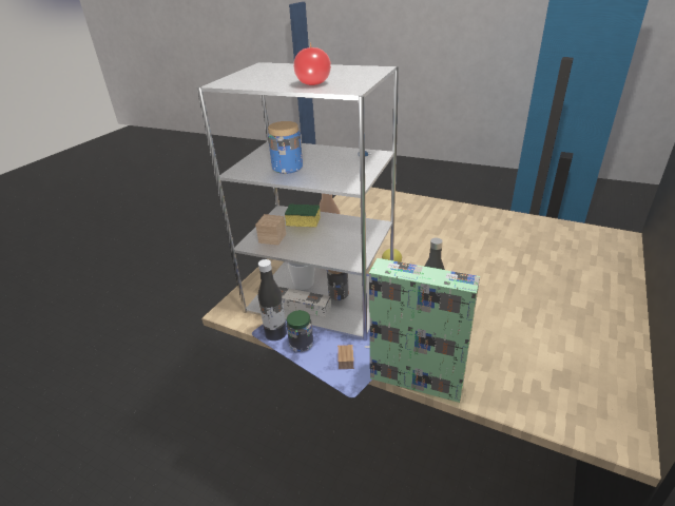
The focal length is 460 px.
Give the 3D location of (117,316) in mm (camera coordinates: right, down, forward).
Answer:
(-1259, 365, 2619)

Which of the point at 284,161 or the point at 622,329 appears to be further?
the point at 622,329

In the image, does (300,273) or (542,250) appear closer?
(300,273)

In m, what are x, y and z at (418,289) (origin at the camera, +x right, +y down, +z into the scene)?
(0.158, 0.071, 0.897)

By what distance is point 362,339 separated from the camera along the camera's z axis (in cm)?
120.3

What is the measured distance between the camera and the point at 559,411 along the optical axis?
993mm

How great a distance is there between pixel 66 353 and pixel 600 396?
243.0 cm

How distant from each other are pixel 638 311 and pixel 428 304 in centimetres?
72.7

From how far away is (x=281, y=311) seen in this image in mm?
1177

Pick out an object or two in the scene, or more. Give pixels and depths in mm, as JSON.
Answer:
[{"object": "jar", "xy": [300, 331], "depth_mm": 1131}, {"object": "block", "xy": [271, 229], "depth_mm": 1186}, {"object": "sponge", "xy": [302, 215], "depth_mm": 1265}]

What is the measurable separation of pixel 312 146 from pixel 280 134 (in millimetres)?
215

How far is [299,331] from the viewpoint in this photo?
1.131 metres

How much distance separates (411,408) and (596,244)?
1.012 m

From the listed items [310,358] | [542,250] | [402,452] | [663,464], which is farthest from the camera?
[402,452]

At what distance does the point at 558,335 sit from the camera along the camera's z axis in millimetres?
1184

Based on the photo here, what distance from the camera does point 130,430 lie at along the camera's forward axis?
6.485ft

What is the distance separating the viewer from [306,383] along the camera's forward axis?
215.1cm

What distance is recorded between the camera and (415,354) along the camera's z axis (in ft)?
3.263
